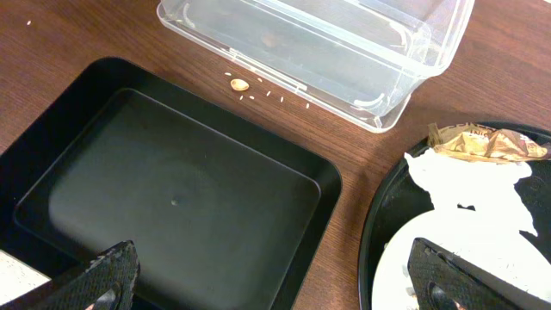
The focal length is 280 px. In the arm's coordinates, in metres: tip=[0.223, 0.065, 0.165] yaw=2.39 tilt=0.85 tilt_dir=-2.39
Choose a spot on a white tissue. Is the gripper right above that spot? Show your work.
White tissue: pixel (463, 183)
Where the gripper would land: (258, 263)
Error right in the picture ~ 0.197 m
Error up in the picture ~ 0.075 m
Picture right, in the arm's axes = (cos(yaw), sin(yaw)) = (cos(2.39), sin(2.39)) = (-0.731, 0.683)
Picture up, in the arm's axes = (-sin(yaw), cos(yaw)) = (-0.683, -0.731)
Move = error right * picture right + error up * picture up = 0.197 * (-0.731, 0.683) + 0.075 * (-0.683, -0.731) = (-0.195, 0.080) m
Target = tip + move = (0.223, 0.065) + (-0.195, 0.080) = (0.028, 0.145) m
Distance to move = sqrt((-0.195)**2 + 0.080**2) = 0.211 m
Lined up (within 0.02 m)? 0.211 >= 0.02, so no
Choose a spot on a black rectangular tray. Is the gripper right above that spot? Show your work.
Black rectangular tray: pixel (139, 166)
Where the gripper would land: (258, 263)
Error right in the picture ~ -0.123 m
Error up in the picture ~ 0.089 m
Picture right, in the arm's axes = (cos(yaw), sin(yaw)) = (cos(2.39), sin(2.39)) = (-0.731, 0.683)
Picture up, in the arm's axes = (-sin(yaw), cos(yaw)) = (-0.683, -0.731)
Move = error right * picture right + error up * picture up = -0.123 * (-0.731, 0.683) + 0.089 * (-0.683, -0.731) = (0.029, -0.149) m
Target = tip + move = (0.223, 0.065) + (0.029, -0.149) = (0.252, -0.084) m
Distance to move = sqrt(0.029**2 + (-0.149)**2) = 0.152 m
Lined up (within 0.02 m)? 0.152 >= 0.02, so no
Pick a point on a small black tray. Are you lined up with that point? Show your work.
Small black tray: pixel (400, 201)
Where the gripper would land: (258, 263)
Error right in the picture ~ 0.145 m
Error up in the picture ~ 0.062 m
Picture right, in the arm's axes = (cos(yaw), sin(yaw)) = (cos(2.39), sin(2.39)) = (-0.731, 0.683)
Picture up, in the arm's axes = (-sin(yaw), cos(yaw)) = (-0.683, -0.731)
Move = error right * picture right + error up * picture up = 0.145 * (-0.731, 0.683) + 0.062 * (-0.683, -0.731) = (-0.148, 0.054) m
Target = tip + move = (0.223, 0.065) + (-0.148, 0.054) = (0.075, 0.119) m
Distance to move = sqrt((-0.148)**2 + 0.054**2) = 0.158 m
Lined up (within 0.02 m)? 0.158 >= 0.02, so no
